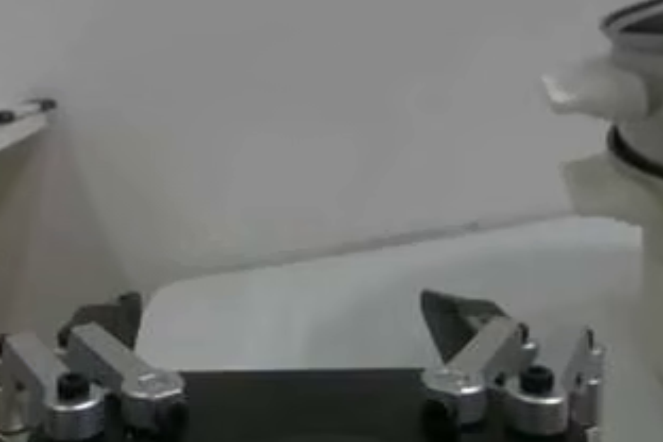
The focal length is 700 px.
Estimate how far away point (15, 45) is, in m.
0.75
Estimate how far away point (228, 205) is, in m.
0.76
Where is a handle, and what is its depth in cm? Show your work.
Position in the image: (591, 88)
Edge pixels: (542, 78), (649, 95)
Span in pixels = √((649 - 542)² + (95 - 78)²) = 108 px
Real span ≈ 5.7 cm
Depth = focal length · real span / span in pixels = 700 · 5.7 / 108 = 36.9 cm
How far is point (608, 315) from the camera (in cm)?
50.5
